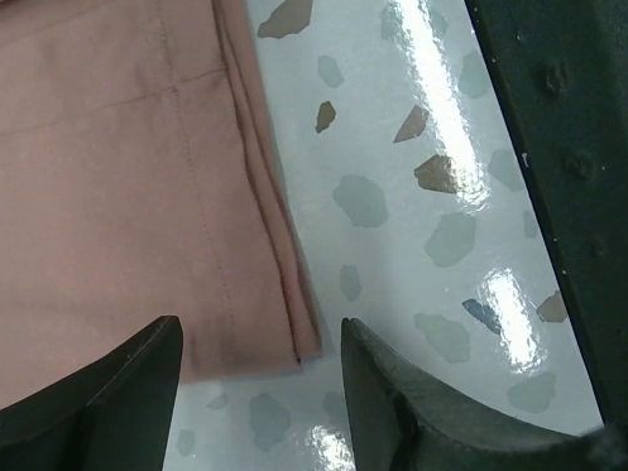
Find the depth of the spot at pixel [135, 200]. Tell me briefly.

Roughly 17.1 centimetres from the viewpoint.

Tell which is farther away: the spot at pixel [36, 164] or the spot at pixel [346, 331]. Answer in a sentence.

The spot at pixel [36, 164] is the more distant one.

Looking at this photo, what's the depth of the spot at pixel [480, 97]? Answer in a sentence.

The depth is 15.6 centimetres.

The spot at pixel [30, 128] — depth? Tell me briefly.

17.8 centimetres or so.

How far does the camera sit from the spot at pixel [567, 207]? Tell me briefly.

Looks like 15.2 centimetres.

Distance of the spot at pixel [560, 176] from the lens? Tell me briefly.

Roughly 15.2 centimetres from the viewpoint.

